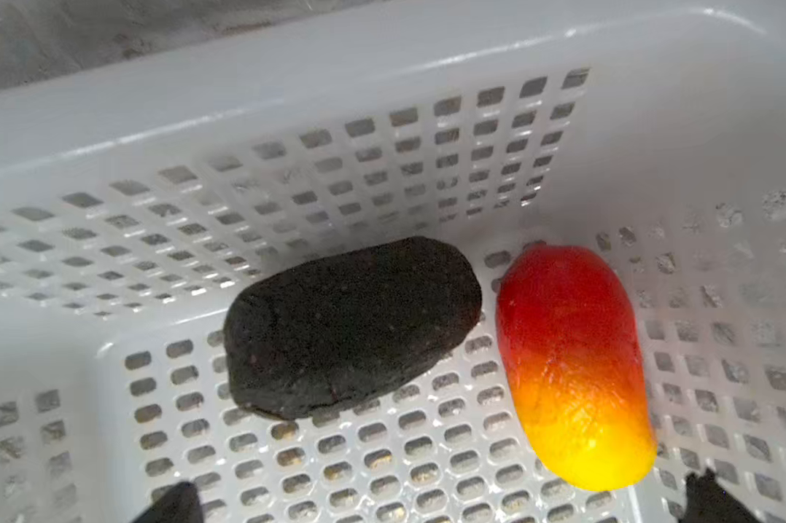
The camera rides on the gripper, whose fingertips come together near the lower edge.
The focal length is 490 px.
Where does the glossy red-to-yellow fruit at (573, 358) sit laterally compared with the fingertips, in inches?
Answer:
right by 1.6 inches
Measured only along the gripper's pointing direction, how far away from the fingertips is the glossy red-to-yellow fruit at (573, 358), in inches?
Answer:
about 2.2 inches
